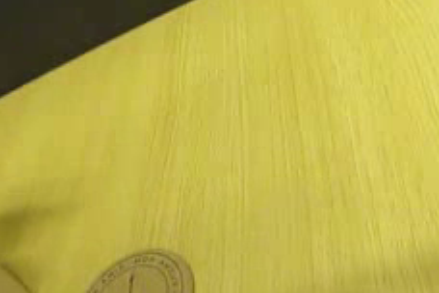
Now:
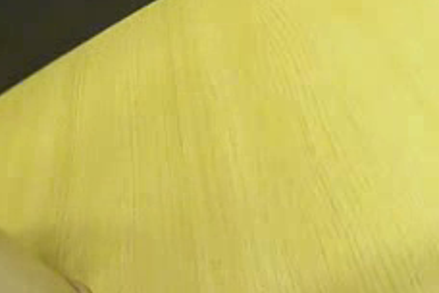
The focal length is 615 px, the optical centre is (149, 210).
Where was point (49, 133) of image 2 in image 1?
[148, 93]
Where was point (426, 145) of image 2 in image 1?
out of view
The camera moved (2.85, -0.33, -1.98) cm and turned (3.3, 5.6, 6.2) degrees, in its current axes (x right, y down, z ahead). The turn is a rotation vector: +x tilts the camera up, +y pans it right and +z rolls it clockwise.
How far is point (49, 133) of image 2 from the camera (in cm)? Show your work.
In image 1: (148, 93)
Lens distortion: too large to triangulate
Depth by eye ≈ 56.7 cm
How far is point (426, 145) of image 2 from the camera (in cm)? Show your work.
In image 1: out of view, so can't triangulate
Depth by eye ≈ 29.6 cm
